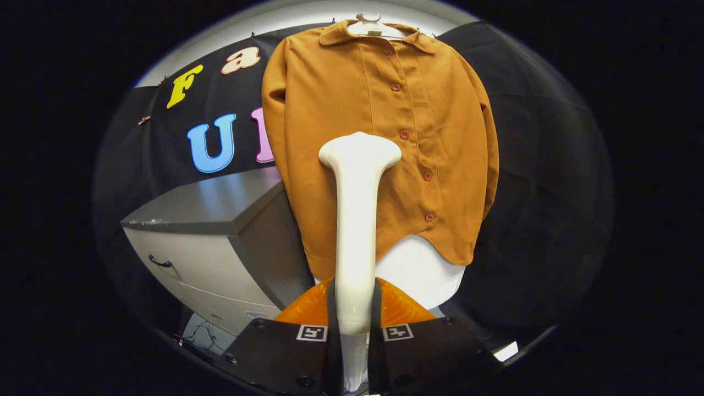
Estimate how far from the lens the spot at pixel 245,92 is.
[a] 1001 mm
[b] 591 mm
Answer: b
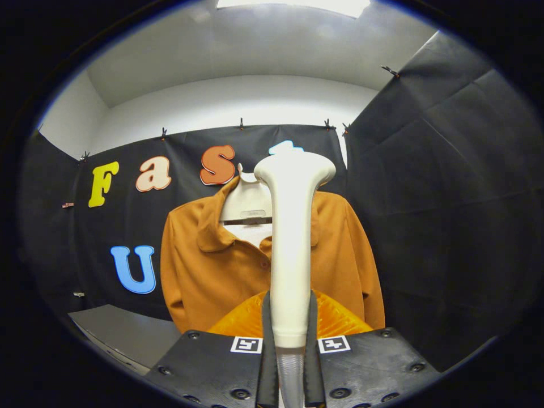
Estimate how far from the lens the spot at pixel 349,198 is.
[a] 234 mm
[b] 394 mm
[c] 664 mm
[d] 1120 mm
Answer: d
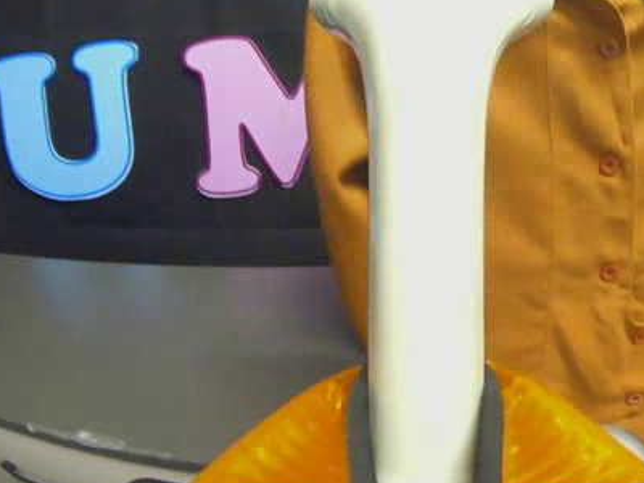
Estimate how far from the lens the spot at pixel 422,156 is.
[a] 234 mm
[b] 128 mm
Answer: b
